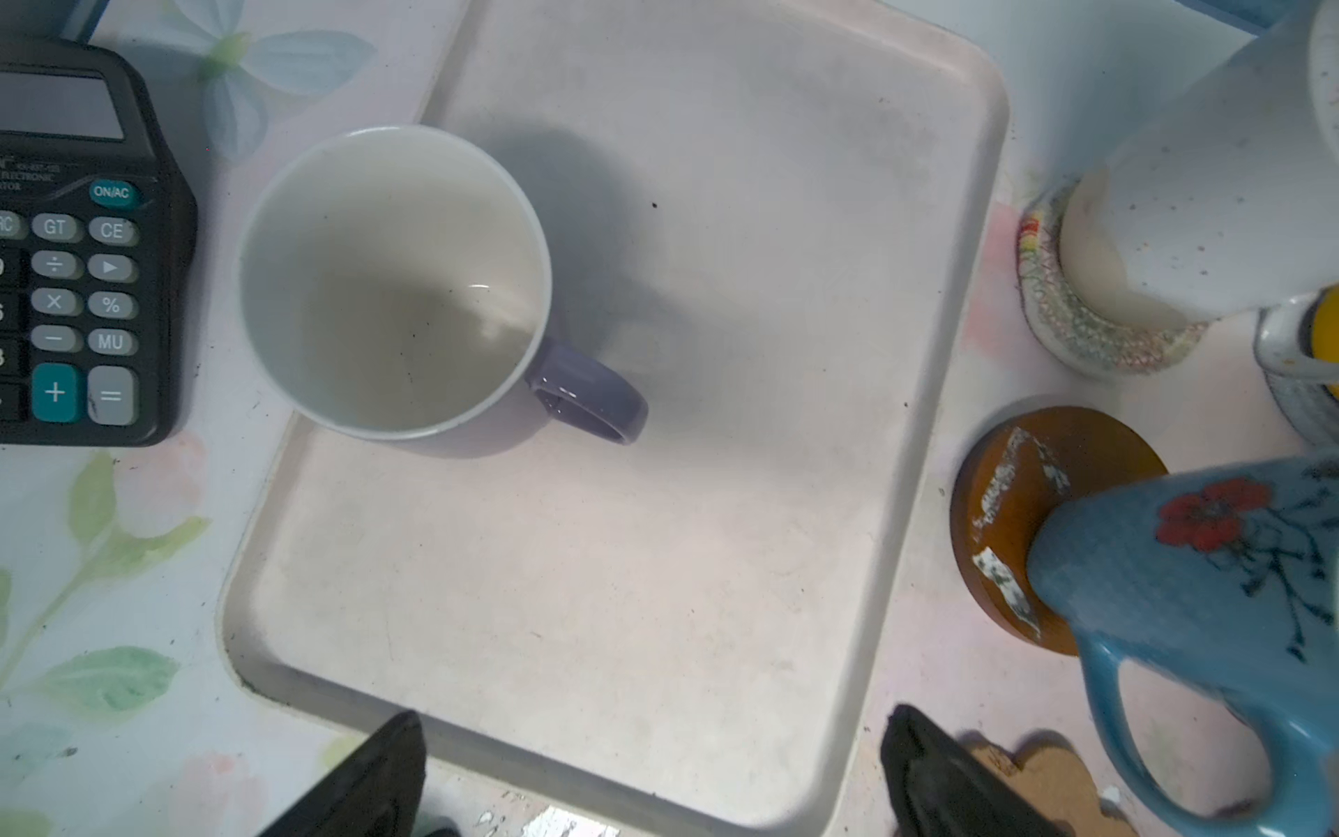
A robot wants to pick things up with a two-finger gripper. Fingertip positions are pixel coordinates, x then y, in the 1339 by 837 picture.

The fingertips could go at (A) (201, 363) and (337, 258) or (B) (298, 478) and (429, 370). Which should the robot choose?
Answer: B

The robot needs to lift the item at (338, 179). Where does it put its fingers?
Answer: [[485, 332], [616, 316]]

